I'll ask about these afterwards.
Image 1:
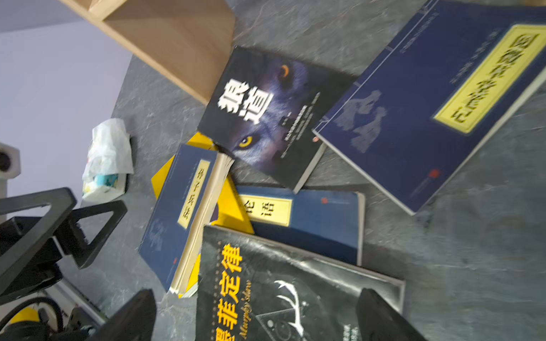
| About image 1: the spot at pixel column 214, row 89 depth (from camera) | 39.0 centimeters. |
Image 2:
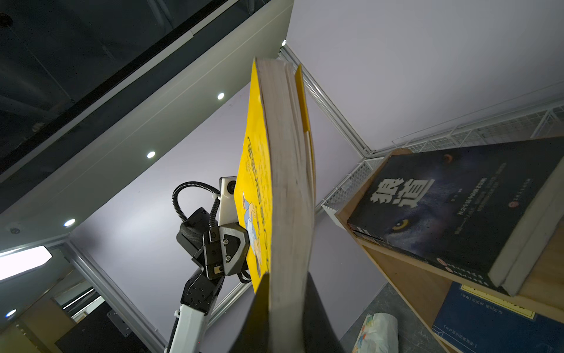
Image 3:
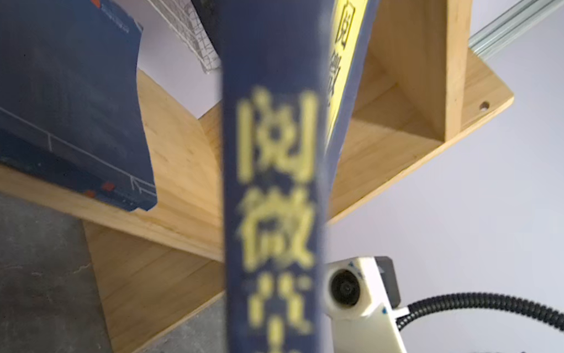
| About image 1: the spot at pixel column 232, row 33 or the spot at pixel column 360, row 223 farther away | The spot at pixel column 232, row 33. |
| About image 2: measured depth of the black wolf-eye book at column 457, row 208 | 20.1 centimeters. |
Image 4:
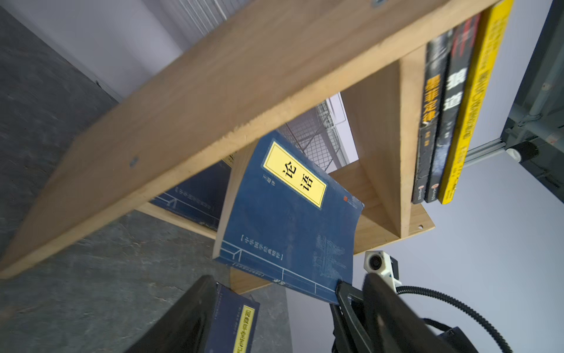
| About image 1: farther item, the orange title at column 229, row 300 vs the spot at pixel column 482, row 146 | The orange title at column 229, row 300. |
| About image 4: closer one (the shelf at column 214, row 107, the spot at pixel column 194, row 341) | The spot at pixel column 194, row 341. |
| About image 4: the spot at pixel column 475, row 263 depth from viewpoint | 62.1 centimeters. |
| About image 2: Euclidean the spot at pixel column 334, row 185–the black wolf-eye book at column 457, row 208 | 63.2 centimeters. |
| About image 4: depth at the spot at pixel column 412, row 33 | 10.1 centimeters. |
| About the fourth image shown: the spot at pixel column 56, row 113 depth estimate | 31.4 centimeters. |
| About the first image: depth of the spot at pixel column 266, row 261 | 25.0 centimeters. |
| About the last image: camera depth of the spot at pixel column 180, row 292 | 38.4 centimeters. |
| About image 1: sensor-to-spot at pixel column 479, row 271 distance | 20.2 centimeters. |
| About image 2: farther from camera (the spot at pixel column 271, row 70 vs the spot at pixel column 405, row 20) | The spot at pixel column 405, row 20. |
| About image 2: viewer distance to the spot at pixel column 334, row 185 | 83.2 centimeters. |
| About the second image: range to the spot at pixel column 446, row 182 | 23.8 centimeters. |
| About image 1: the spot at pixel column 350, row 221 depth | 24.5 centimeters. |
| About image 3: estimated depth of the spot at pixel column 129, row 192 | 19.9 centimeters. |
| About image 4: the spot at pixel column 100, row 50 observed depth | 38.7 centimeters. |
